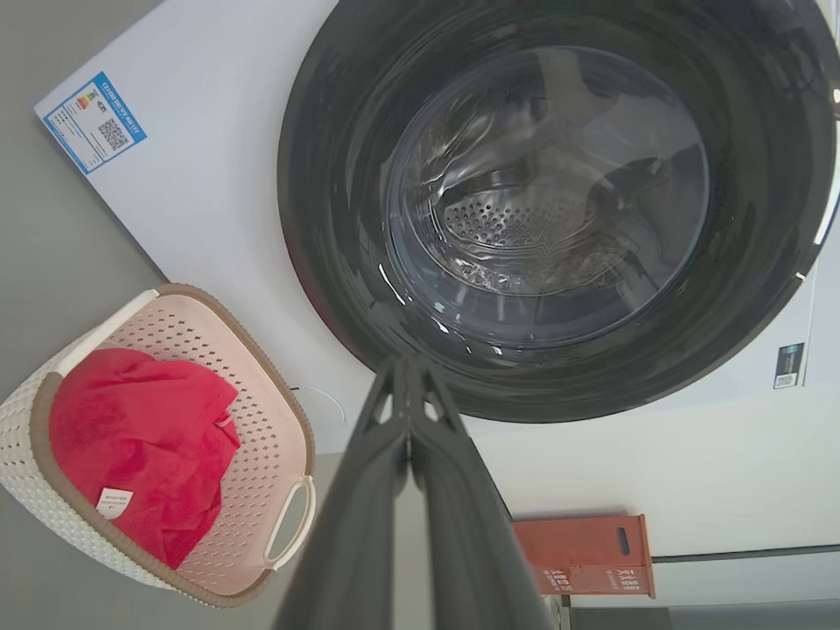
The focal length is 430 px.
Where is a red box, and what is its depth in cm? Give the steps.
Pixel: (584, 556)
Edges: (582, 514), (585, 594)
Span in the image = √((585 − 582)² + (594 − 514)²) = 80 px
Real span ≈ 29.2 cm
Depth = focal length × real span / span in the image = 430 × 29.2 / 80 = 156.9 cm
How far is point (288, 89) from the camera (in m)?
0.383
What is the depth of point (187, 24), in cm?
36.8
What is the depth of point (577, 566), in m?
1.477
